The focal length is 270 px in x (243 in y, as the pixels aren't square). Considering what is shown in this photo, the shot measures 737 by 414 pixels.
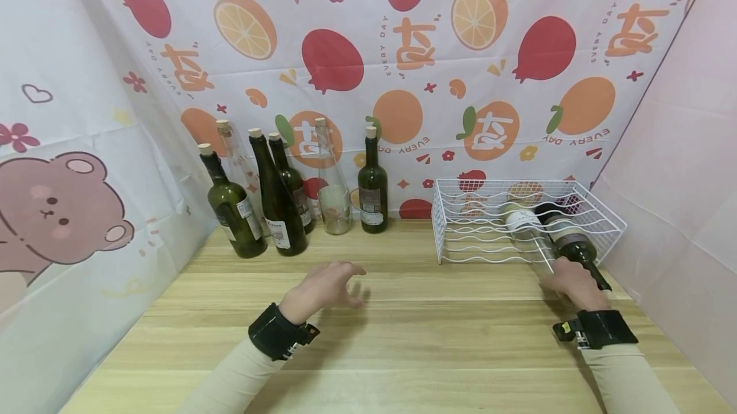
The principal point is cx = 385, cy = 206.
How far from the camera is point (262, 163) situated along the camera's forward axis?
53.6 cm

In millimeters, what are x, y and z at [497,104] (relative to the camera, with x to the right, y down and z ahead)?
(245, -247, 594)

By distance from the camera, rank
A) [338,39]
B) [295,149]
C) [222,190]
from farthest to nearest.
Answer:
1. [295,149]
2. [222,190]
3. [338,39]

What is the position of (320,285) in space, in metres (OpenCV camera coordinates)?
(-0.099, 0.133, 0.409)

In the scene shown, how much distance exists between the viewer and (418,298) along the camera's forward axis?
57.8cm

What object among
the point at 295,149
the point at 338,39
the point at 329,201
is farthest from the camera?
the point at 329,201

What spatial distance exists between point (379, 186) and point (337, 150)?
138 millimetres

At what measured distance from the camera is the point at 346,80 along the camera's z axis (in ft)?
1.75

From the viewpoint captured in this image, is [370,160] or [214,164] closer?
[214,164]

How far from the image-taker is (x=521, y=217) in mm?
684

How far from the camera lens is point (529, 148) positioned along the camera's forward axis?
0.67m

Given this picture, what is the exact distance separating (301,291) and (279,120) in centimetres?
40.5

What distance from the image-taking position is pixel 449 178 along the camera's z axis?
717mm

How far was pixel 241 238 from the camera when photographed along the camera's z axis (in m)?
0.65

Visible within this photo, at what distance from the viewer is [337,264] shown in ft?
1.53

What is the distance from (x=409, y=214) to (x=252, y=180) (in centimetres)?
43.7

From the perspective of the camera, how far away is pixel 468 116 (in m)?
0.60

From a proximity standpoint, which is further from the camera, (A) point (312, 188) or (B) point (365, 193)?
(A) point (312, 188)

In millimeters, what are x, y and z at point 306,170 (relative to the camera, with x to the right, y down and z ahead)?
(-194, -97, 663)

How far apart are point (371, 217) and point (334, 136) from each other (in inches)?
9.50

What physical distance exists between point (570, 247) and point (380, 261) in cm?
44.6

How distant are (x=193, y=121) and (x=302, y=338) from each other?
0.54m

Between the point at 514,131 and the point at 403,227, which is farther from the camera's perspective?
the point at 403,227
